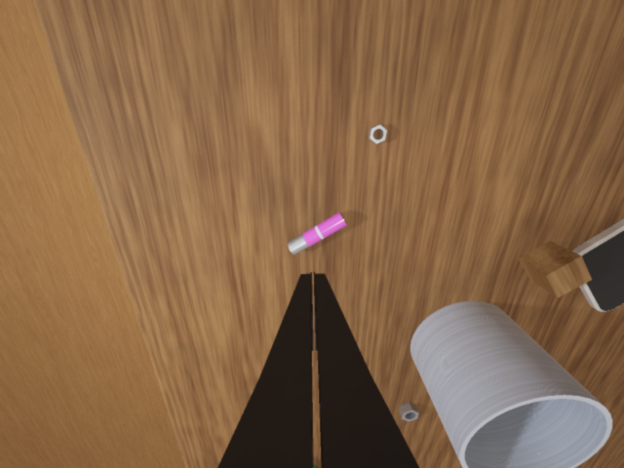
1. Need depth of the battery @ column 317, row 233 from the camera. Tell me briefly.
I'd estimate 0.180 meters.
2. What is the depth value of the mug @ column 498, row 378? Tell me briefly.
0.158 meters or so.
3. Can you tell me whether the nut @ column 382, row 134 or the point at column 160, row 234 is closer to the camera? Tell me briefly.
The nut @ column 382, row 134 is closer.
